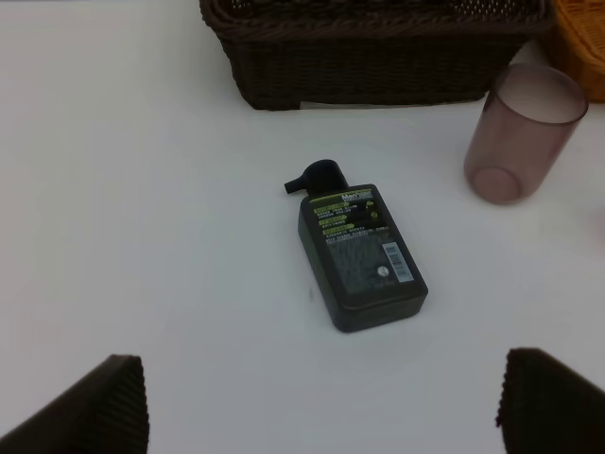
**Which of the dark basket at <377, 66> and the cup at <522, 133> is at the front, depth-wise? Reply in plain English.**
Between the dark basket at <377, 66> and the cup at <522, 133>, the one that comes first in depth is the cup.

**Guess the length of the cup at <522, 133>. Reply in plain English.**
End to end, the cup at <522, 133> spans about 11.2 cm.

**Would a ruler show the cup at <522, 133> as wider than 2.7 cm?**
Yes

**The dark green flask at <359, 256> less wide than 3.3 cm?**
No

